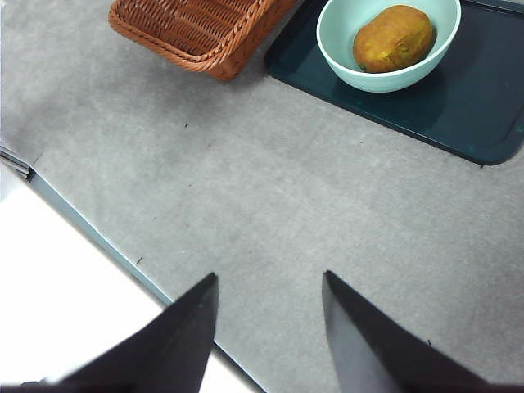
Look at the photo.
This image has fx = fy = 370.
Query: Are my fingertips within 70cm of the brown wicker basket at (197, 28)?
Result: Yes
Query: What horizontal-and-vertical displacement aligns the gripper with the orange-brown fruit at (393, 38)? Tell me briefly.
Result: 10.9cm right and 8.2cm up should do it.
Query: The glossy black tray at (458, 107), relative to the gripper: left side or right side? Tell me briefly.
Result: Right, as far as I can tell.
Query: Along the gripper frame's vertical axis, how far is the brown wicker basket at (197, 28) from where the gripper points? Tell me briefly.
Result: It's 9.9cm up in the gripper's frame.
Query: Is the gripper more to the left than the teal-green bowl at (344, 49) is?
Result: Yes
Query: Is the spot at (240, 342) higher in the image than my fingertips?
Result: No.
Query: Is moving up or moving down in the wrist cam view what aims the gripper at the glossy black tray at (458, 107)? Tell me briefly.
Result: Needs to go up.
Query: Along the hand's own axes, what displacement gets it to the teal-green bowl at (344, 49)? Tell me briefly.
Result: Go 7.5cm right, 7.4cm up and 29.2cm forward.
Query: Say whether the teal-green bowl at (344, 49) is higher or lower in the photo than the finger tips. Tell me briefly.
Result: In the photo, the teal-green bowl at (344, 49) appears higher than the finger tips.
